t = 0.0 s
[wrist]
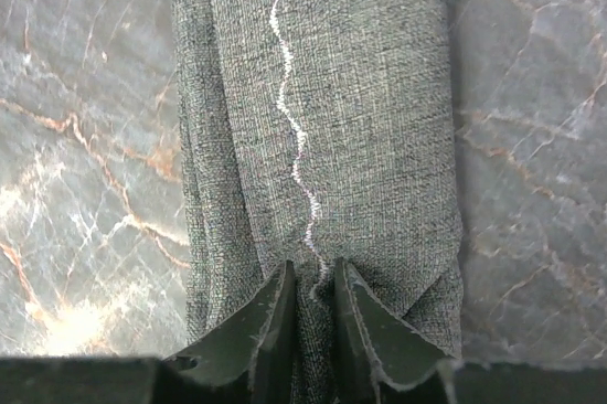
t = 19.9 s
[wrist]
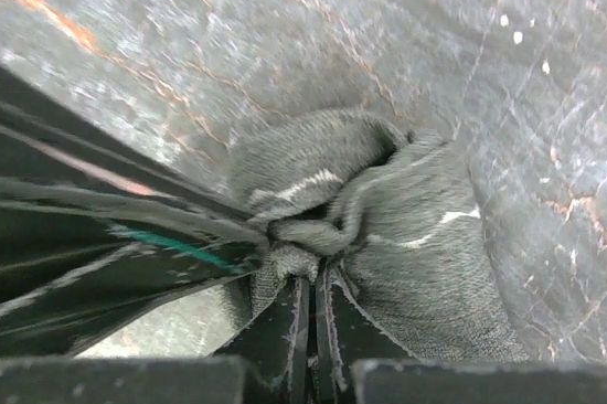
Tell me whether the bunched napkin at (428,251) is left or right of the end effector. Right.
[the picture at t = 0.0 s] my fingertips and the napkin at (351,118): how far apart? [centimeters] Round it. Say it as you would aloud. Five centimetres.
